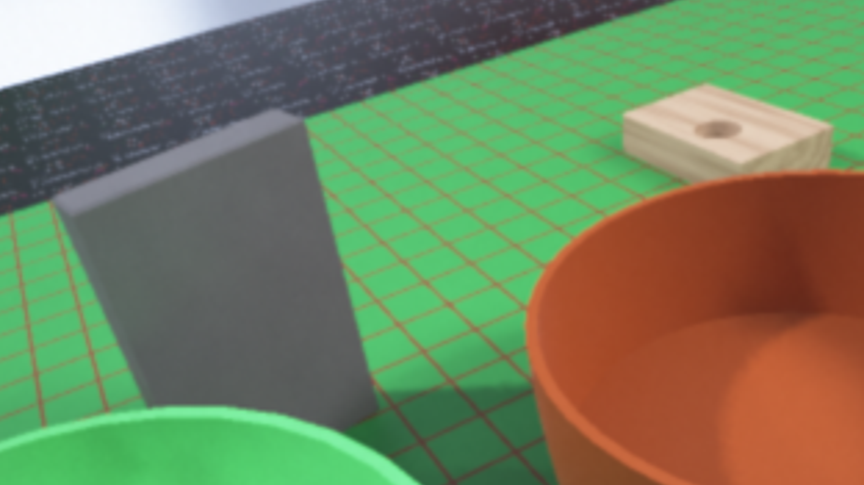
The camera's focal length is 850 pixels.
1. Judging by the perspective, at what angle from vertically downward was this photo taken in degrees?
Approximately 62 degrees
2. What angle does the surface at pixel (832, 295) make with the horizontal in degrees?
Approximately 82 degrees
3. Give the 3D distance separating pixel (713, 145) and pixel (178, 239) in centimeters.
Approximately 21.7 centimeters
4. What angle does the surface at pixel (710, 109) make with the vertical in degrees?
Approximately 88 degrees
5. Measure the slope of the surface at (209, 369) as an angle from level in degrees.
Approximately 90 degrees
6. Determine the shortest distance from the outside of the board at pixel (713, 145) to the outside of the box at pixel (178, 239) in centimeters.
Approximately 16.3 centimeters
